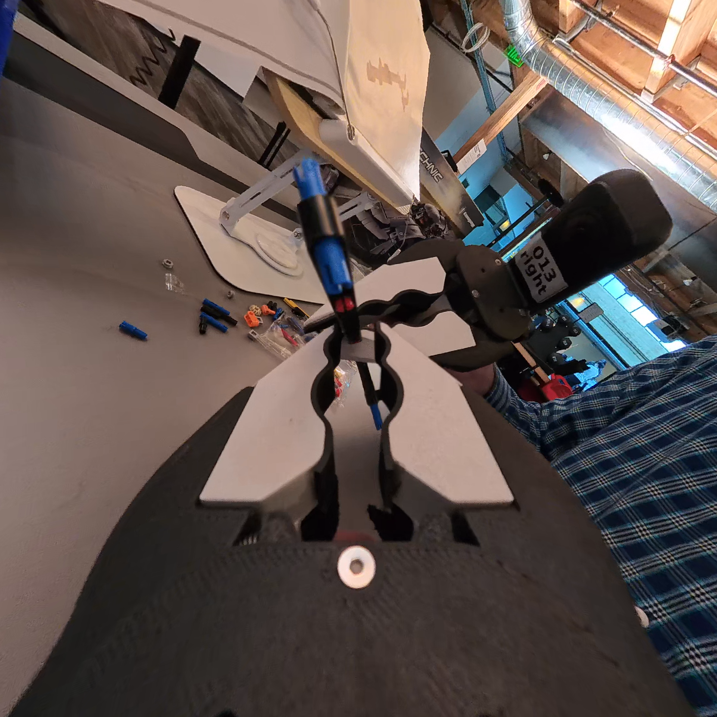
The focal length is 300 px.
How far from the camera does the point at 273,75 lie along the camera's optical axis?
0.652ft

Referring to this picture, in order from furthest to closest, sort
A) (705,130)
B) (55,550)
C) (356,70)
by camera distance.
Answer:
1. (705,130)
2. (356,70)
3. (55,550)

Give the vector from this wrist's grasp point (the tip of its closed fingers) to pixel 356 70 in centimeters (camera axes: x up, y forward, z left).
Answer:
(23.6, 11.1, 0.2)

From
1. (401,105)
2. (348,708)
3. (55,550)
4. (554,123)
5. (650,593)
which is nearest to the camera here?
(348,708)

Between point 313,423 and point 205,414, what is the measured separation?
157mm

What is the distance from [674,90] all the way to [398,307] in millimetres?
5045

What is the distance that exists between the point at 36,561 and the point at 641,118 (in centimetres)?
468.8

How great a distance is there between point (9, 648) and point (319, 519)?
145 millimetres

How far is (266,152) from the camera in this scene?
1.820 m

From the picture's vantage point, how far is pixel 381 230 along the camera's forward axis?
0.674m

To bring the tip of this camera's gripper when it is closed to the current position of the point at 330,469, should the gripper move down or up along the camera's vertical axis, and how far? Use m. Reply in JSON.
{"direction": "down", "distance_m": 0.044}

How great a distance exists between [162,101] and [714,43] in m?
4.617

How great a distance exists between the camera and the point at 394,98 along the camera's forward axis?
1.132ft

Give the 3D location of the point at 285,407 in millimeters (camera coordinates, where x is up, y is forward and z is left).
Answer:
(-14, 86, 21)

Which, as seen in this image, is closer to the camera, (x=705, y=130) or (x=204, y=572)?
(x=204, y=572)

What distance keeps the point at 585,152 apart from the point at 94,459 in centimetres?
518.5

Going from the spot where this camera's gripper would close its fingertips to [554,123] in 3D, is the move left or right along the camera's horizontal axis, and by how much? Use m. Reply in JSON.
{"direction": "right", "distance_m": 2.514}

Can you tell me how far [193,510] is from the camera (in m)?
0.061

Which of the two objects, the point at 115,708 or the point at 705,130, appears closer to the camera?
the point at 115,708

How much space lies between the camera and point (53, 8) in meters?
1.899

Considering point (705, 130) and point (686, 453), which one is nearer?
point (686, 453)

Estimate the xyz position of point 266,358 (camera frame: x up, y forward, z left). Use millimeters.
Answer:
(0, 283, 87)

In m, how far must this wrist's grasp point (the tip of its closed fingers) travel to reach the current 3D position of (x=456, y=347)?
0.066

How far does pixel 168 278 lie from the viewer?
258 millimetres

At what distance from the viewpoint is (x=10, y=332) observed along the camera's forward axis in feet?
0.519

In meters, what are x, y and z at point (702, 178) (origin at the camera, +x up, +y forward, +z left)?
(1.641, 2.745, -3.143)

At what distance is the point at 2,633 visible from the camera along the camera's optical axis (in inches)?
4.11
